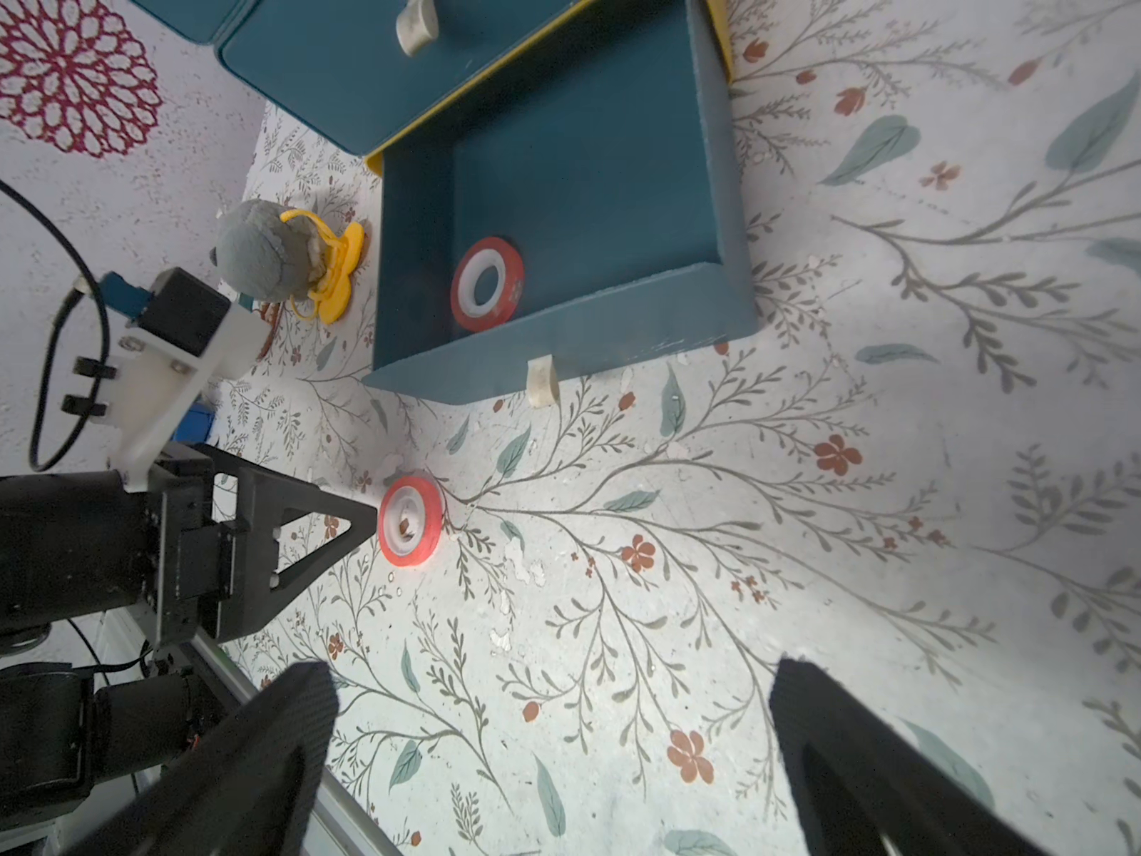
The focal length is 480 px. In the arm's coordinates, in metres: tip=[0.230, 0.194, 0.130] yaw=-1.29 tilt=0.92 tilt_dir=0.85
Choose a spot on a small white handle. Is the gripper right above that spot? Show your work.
Small white handle: pixel (422, 33)
Spot straight below the gripper: (730, 628)
Error right in the picture ≈ -0.059 m
Error up in the picture ≈ 0.199 m
Picture right, in the arm's axes = (cos(yaw), sin(yaw)) = (cos(-1.29), sin(-1.29)) = (0.277, -0.961)
Picture up, in the arm's axes = (-sin(yaw), cos(yaw)) = (0.961, 0.277)
Move = error right × picture right + error up × picture up = -0.059 × (0.277, -0.961) + 0.199 × (0.961, 0.277) = (0.175, 0.112) m
New position = tip + move = (0.230, 0.194) + (0.175, 0.112) = (0.405, 0.306) m
Distance to move = √(0.175² + 0.112²) = 0.208 m
Lined up (within 0.02 m)? 0.208 ≥ 0.02, so no
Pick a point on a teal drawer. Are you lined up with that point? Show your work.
Teal drawer: pixel (317, 55)
Spot straight below the gripper: (730, 628)
Error right in the picture ≈ -0.117 m
Error up in the picture ≈ 0.219 m
Picture right, in the arm's axes = (cos(yaw), sin(yaw)) = (cos(-1.29), sin(-1.29)) = (0.277, -0.961)
Picture up, in the arm's axes = (-sin(yaw), cos(yaw)) = (0.961, 0.277)
Move = error right × picture right + error up × picture up = -0.117 × (0.277, -0.961) + 0.219 × (0.961, 0.277) = (0.178, 0.173) m
New position = tip + move = (0.230, 0.194) + (0.178, 0.173) = (0.408, 0.367) m
Distance to move = √(0.178² + 0.173²) = 0.248 m
Lined up (within 0.02 m)? 0.248 ≥ 0.02, so no
